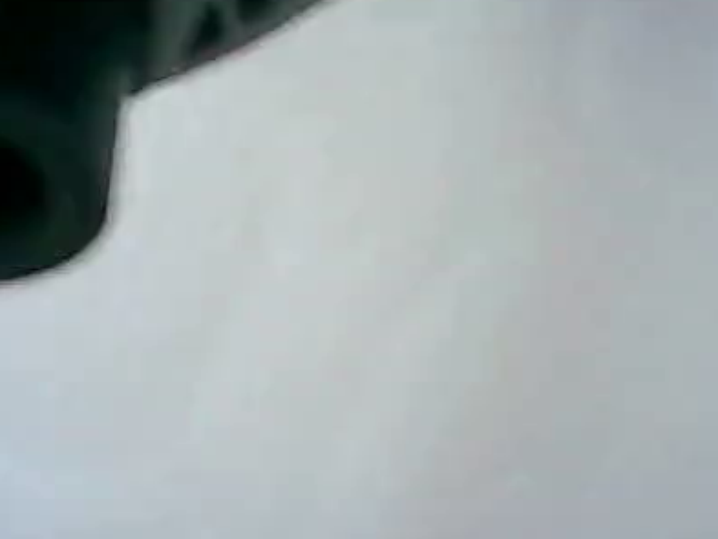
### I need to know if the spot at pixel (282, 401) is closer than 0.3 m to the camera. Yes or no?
yes

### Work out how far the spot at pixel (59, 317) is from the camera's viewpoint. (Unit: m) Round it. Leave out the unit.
0.23

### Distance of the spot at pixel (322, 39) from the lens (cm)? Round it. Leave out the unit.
22

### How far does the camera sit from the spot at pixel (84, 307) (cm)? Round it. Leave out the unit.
23

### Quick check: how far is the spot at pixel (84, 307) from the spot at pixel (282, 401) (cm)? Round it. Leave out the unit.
6

